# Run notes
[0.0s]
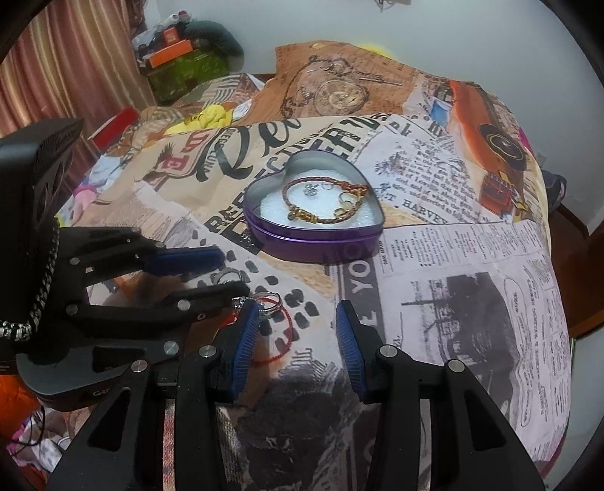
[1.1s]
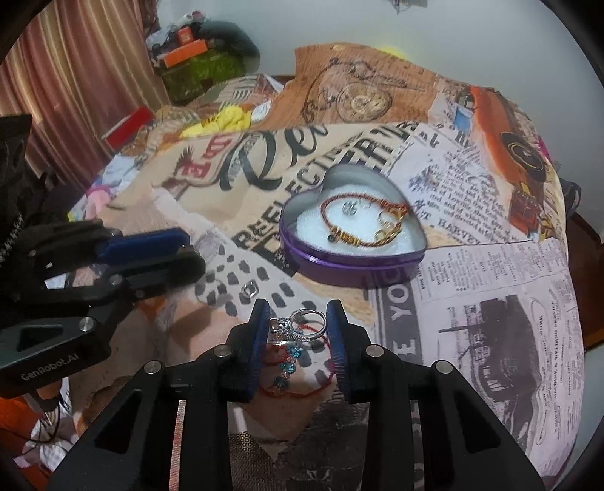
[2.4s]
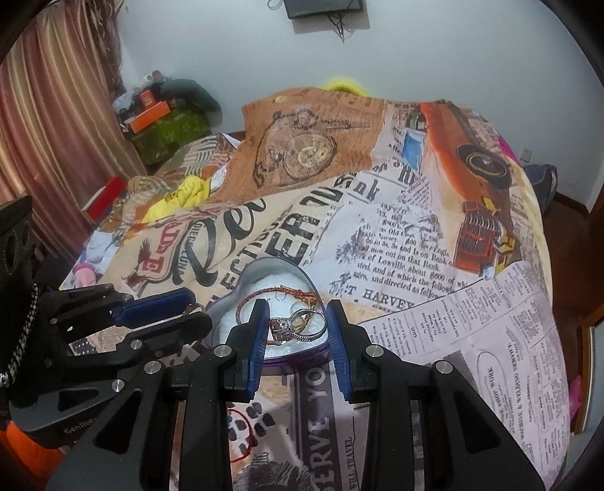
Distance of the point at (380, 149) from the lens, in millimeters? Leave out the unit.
409
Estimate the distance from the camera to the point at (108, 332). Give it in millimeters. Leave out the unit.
209
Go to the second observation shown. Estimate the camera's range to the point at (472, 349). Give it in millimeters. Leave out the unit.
114
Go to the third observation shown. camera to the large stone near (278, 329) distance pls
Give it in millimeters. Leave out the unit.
173
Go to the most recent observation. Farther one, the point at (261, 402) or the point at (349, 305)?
point at (349, 305)
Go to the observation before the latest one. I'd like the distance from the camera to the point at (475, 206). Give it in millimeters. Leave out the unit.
185
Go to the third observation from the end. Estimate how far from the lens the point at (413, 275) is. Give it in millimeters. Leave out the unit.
156
